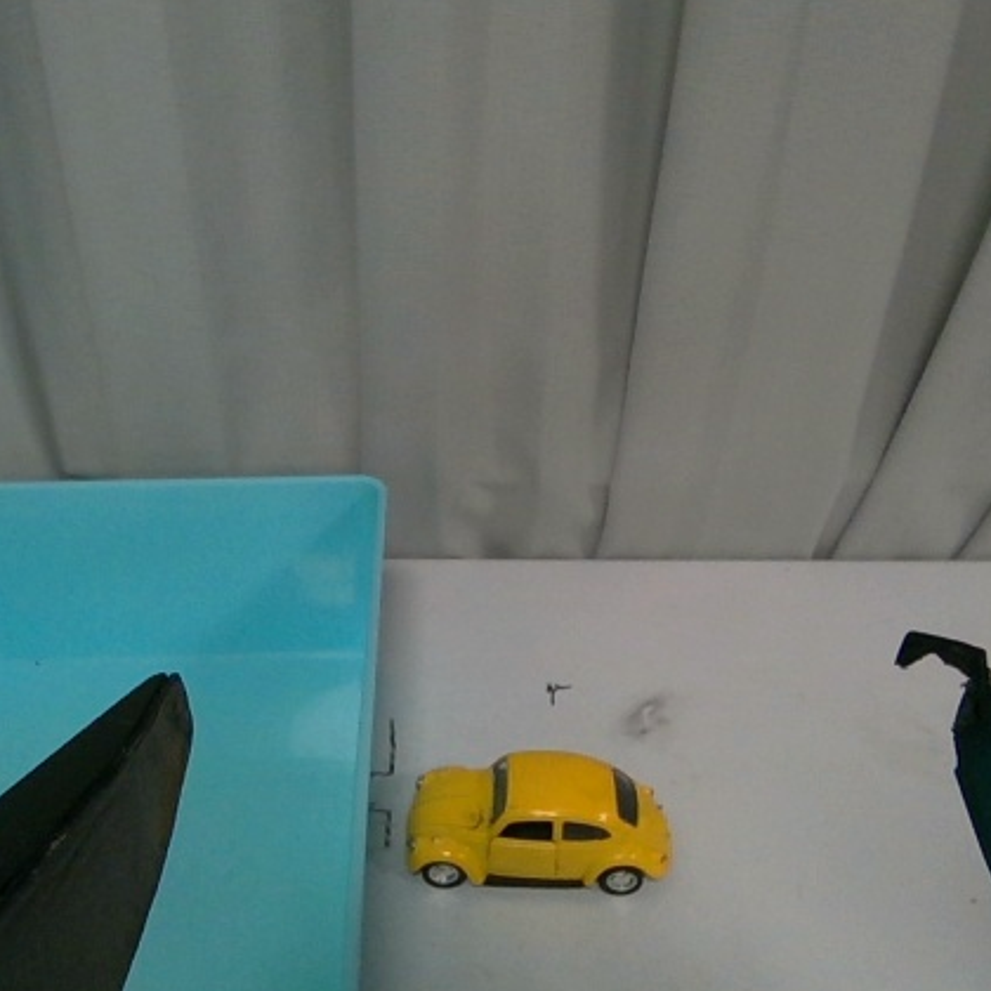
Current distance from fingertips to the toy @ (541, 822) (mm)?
It measures 282mm.
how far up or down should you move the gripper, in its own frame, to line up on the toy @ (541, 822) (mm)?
It's 224mm down.
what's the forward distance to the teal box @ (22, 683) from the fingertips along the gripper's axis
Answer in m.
Around 0.276m forward.
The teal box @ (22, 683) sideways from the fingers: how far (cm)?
About 23.0cm left, I think.
